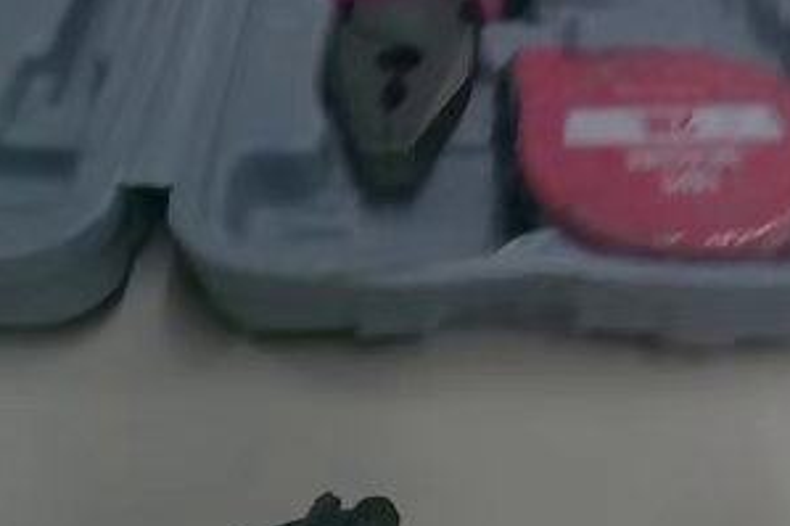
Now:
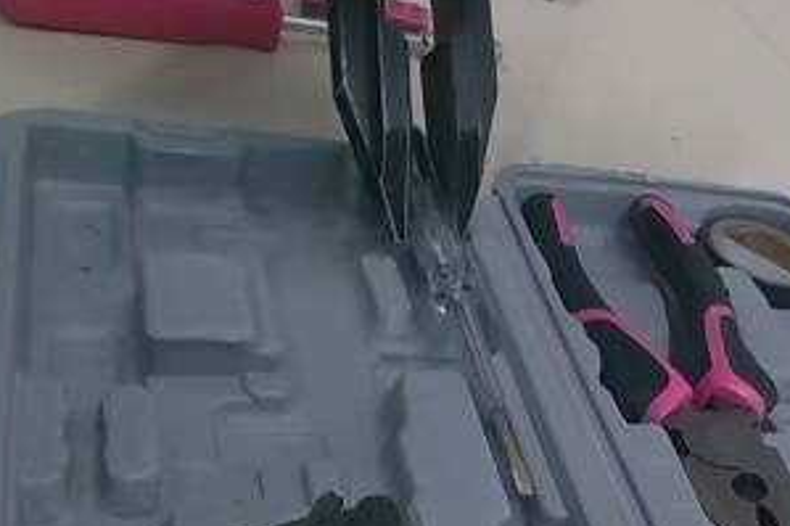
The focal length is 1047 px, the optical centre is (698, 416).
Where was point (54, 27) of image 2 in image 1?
out of view
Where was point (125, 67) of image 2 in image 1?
out of view
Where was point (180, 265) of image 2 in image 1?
out of view
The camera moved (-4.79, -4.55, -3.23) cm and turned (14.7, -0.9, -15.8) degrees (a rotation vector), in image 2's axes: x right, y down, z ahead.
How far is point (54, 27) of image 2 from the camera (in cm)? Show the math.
In image 1: out of view, so can't triangulate
Depth ≈ 32.8 cm
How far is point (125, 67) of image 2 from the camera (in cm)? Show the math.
In image 1: out of view, so can't triangulate
Depth ≈ 32.6 cm
